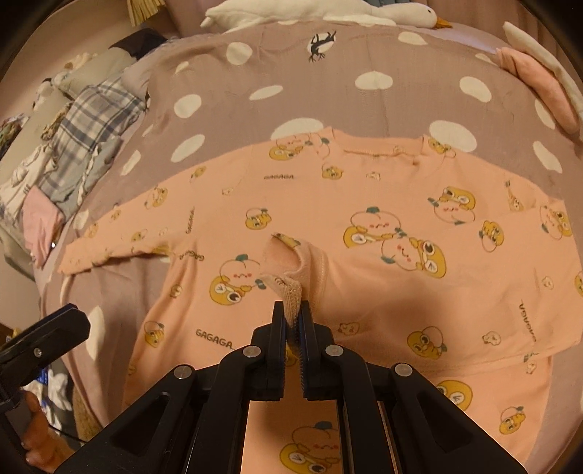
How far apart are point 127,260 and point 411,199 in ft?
1.047

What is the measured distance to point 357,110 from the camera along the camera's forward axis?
25.9 centimetres

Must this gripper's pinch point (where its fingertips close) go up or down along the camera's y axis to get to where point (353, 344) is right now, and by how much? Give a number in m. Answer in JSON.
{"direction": "down", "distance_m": 0.022}

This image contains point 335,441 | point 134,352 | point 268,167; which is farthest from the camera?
point 268,167

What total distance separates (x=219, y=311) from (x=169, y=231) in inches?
4.78

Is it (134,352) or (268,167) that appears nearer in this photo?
(134,352)

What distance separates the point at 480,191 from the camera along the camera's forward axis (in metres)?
0.147

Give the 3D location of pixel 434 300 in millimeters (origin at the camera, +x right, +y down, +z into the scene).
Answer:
(97, 33, 128)

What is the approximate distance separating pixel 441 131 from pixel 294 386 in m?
0.310

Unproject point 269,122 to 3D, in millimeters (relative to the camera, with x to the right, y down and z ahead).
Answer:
(-31, -189, 292)

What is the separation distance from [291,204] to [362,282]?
0.094 meters

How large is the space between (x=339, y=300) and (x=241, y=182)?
0.524 ft

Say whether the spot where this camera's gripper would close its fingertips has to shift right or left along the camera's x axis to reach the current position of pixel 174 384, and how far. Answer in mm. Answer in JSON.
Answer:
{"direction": "left", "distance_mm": 40}

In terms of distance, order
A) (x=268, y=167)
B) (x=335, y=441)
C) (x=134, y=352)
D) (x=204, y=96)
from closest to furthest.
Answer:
(x=335, y=441), (x=134, y=352), (x=268, y=167), (x=204, y=96)

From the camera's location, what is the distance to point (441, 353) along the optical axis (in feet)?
0.364

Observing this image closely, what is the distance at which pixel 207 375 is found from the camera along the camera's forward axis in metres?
0.071

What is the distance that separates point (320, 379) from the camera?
0.071 m

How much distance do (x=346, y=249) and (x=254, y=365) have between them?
0.368 ft

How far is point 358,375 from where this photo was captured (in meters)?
0.066

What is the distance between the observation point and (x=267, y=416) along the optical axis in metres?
0.119

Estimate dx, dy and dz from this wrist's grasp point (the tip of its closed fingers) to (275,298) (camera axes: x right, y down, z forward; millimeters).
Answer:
(-12, -3, 31)

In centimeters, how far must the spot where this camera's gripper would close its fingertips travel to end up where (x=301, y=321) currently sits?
2.6

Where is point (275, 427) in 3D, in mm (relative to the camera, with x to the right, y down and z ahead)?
(-10, 114, 114)

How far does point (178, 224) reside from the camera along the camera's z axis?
0.224 m

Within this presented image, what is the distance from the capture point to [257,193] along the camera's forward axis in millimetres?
217

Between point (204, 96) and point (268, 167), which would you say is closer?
point (268, 167)
